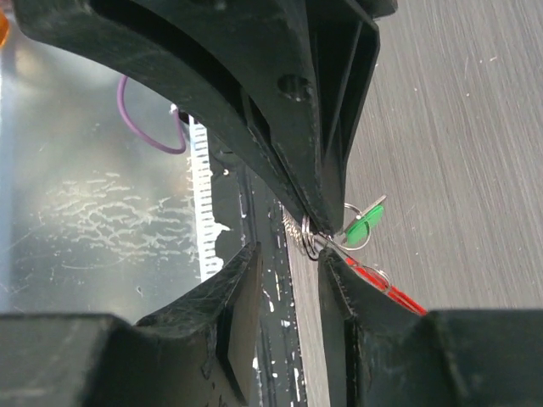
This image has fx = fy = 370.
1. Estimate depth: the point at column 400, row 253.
Approx. 482 millimetres
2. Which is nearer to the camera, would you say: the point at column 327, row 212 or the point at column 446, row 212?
The point at column 327, row 212
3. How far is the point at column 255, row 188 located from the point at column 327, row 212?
Approx. 405 millimetres
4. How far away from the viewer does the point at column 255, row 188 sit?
Approx. 539 millimetres
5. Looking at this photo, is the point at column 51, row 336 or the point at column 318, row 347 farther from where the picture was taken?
The point at column 318, row 347
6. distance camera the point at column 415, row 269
Approx. 475 millimetres
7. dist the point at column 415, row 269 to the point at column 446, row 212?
Approx. 89 millimetres
